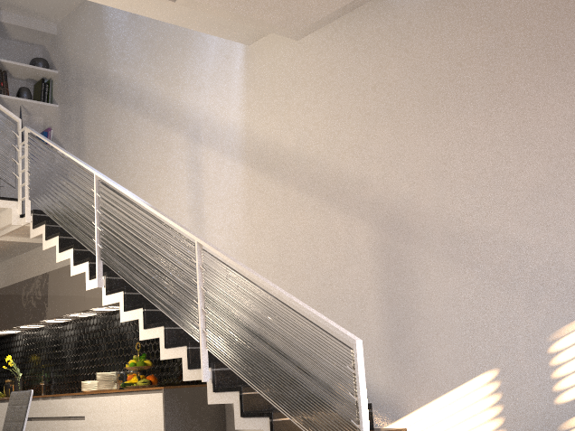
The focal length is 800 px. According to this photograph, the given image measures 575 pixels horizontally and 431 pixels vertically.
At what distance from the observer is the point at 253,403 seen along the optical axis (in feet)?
17.1

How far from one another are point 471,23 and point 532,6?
434 mm

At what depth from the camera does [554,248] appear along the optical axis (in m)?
4.60

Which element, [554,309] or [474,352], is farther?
[474,352]

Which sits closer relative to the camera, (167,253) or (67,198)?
(167,253)

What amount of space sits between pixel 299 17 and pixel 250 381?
2.60 metres

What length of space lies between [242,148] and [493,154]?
2.55 meters

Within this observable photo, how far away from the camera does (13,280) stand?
1046cm

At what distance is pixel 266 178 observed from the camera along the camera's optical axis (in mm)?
6628

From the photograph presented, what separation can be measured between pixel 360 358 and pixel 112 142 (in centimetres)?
515

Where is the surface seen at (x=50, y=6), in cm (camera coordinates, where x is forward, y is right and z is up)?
(960, -285, 251)

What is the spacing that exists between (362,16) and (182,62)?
2.40 m

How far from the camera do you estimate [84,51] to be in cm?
940

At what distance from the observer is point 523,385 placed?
467cm

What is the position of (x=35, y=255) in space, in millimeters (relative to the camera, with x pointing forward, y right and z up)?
(9980, -3173, -501)

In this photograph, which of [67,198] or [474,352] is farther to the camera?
[67,198]

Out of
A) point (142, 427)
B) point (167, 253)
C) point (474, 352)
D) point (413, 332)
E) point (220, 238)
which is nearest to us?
point (474, 352)

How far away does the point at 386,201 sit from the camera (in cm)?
560

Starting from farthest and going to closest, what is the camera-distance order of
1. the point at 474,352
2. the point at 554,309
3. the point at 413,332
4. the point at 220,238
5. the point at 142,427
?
the point at 220,238
the point at 142,427
the point at 413,332
the point at 474,352
the point at 554,309

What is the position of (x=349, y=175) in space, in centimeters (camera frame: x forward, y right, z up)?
(590, 45, 29)

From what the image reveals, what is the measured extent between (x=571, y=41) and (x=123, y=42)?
5359 mm

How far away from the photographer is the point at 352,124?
5.92m

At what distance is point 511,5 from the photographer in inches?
196
